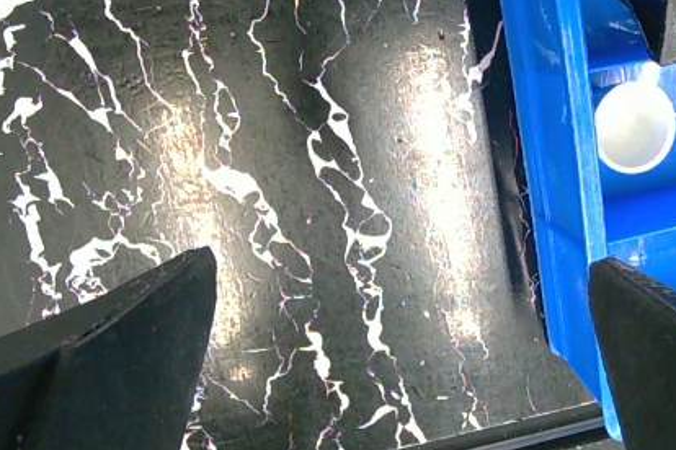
The white cup at pixel (634, 116) is positioned to the gripper's right.
The along-axis distance from the fingertips to the white cup at pixel (634, 116) works out to 14.4 cm.
